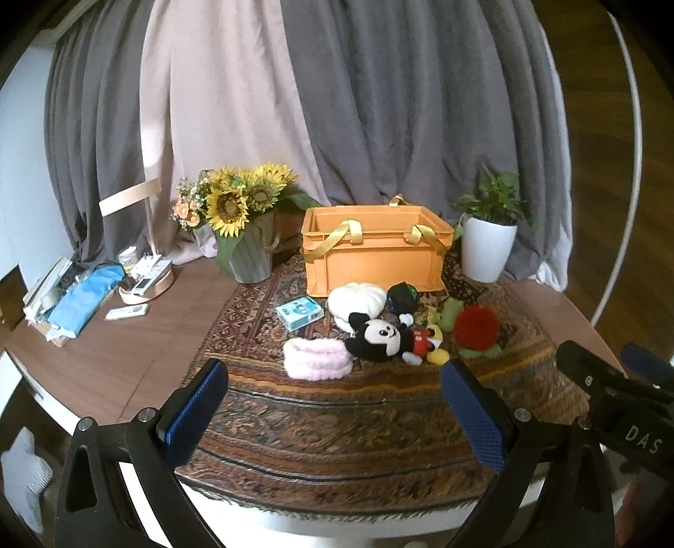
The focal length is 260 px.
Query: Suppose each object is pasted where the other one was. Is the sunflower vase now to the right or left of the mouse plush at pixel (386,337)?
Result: right
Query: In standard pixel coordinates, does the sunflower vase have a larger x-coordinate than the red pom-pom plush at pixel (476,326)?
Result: no
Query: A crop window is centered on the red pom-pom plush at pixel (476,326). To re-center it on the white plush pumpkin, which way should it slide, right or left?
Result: left
